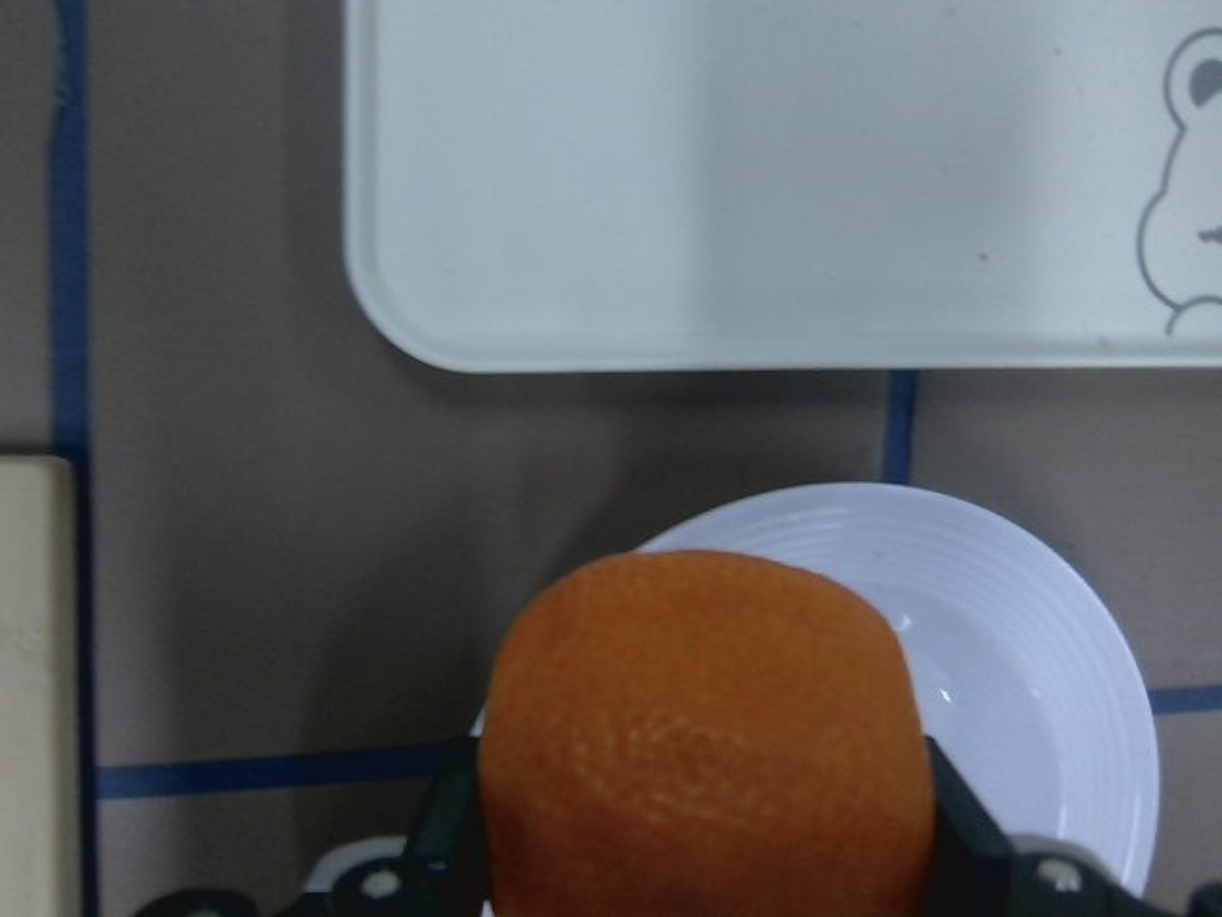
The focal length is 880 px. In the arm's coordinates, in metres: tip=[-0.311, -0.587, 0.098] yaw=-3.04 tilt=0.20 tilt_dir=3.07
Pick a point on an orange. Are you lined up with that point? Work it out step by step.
Orange: pixel (701, 749)
Spot straight below the gripper: (684, 778)
Error right in the picture: about -0.005 m
Error up in the picture: about 0.019 m
Picture right, in the arm's axes = (cos(yaw), sin(yaw)) = (cos(-3.04), sin(-3.04)) = (-0.995, -0.101)
Picture up, in the arm's axes = (-sin(yaw), cos(yaw)) = (0.101, -0.995)
Move = error right * picture right + error up * picture up = -0.005 * (-0.995, -0.101) + 0.019 * (0.101, -0.995) = (0.007, -0.018) m
New position = tip + move = (-0.311, -0.587) + (0.007, -0.018) = (-0.304, -0.605) m
Distance to move = sqrt(0.007^2 + (-0.018)^2) = 0.019 m
Lined up (within 0.02 m)? 0.019 < 0.02, so yes
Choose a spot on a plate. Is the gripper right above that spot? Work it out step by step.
Plate: pixel (1028, 686)
Spot straight below the gripper: (684, 778)
Error right in the picture: about 0.123 m
Error up in the picture: about -0.022 m (as if seen from straight overhead; perspective puts the point's pixel above the landing spot)
Picture right, in the arm's axes = (cos(yaw), sin(yaw)) = (cos(-3.04), sin(-3.04)) = (-0.995, -0.101)
Picture up, in the arm's axes = (-sin(yaw), cos(yaw)) = (0.101, -0.995)
Move = error right * picture right + error up * picture up = 0.123 * (-0.995, -0.101) + (-0.022) * (0.101, -0.995) = (-0.125, 0.009) m
New position = tip + move = (-0.311, -0.587) + (-0.125, 0.009) = (-0.436, -0.578) m
Distance to move = sqrt((-0.125)^2 + 0.009^2) = 0.125 m
Lined up (within 0.02 m)? 0.125 >= 0.02, so no
